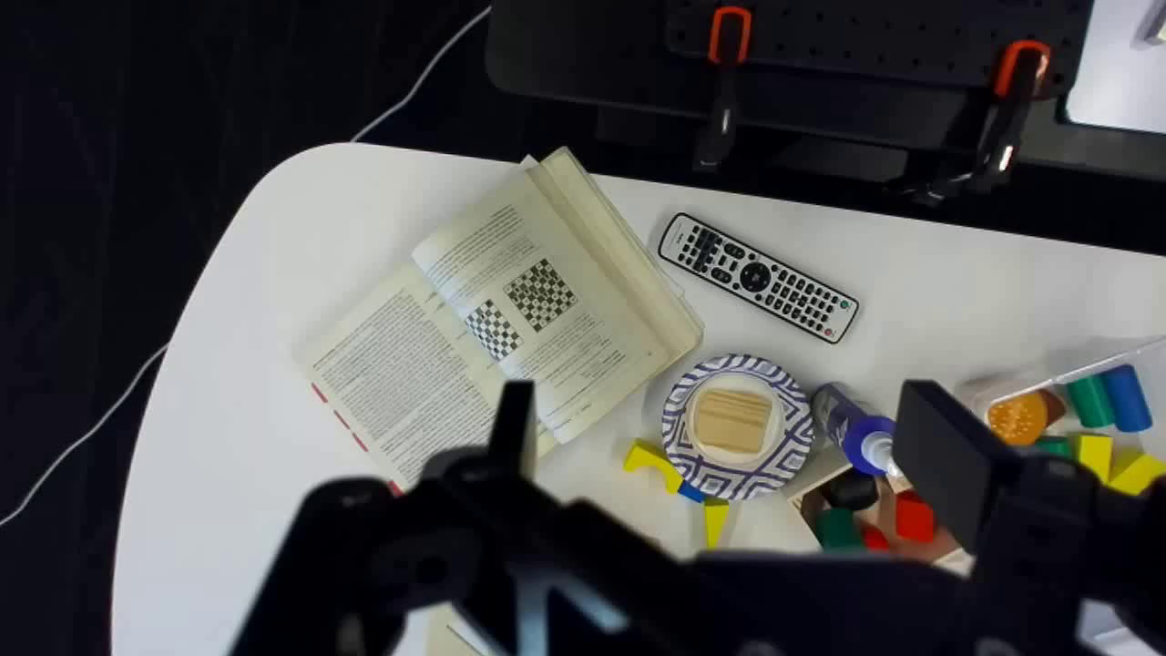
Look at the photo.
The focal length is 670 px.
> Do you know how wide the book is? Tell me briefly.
I'd estimate 23.7 centimeters.
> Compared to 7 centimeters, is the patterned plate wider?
Yes.
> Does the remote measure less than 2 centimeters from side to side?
No.
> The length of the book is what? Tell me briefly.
35.4 centimeters.
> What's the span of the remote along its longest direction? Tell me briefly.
About 21.0 centimeters, I think.
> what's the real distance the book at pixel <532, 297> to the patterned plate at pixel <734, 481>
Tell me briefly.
The distance is about 27.3 centimeters.
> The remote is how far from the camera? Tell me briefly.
67.2 centimeters or so.
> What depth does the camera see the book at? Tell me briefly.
Close to 63.9 centimeters.
